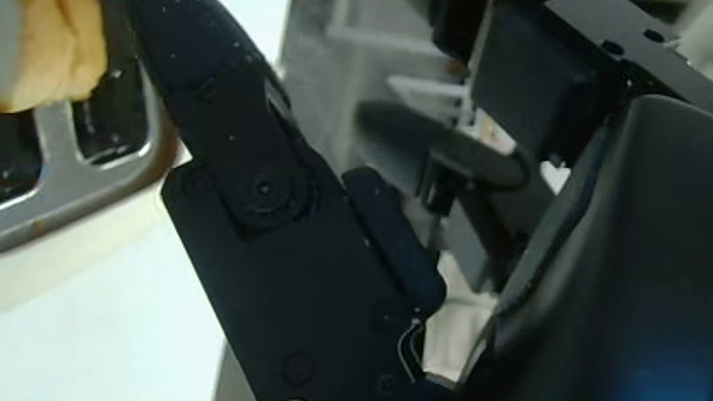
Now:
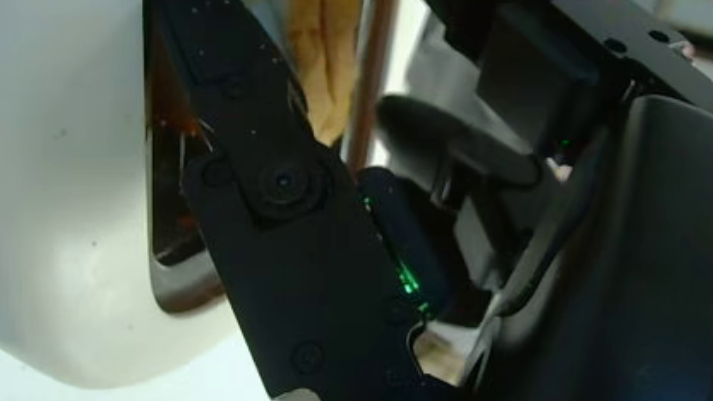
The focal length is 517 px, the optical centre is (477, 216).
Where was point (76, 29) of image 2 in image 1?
out of view
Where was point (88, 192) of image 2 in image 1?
out of view
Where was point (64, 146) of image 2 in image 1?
out of view
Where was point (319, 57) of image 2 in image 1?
out of view
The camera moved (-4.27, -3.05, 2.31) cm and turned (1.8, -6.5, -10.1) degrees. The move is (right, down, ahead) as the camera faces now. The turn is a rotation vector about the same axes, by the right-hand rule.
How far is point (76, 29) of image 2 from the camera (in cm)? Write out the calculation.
Match in image 1: out of view, so can't triangulate
Estimated depth ≈ 7.4 cm
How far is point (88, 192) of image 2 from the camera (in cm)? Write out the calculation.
Match in image 1: out of view, so can't triangulate
Estimated depth ≈ 8.4 cm
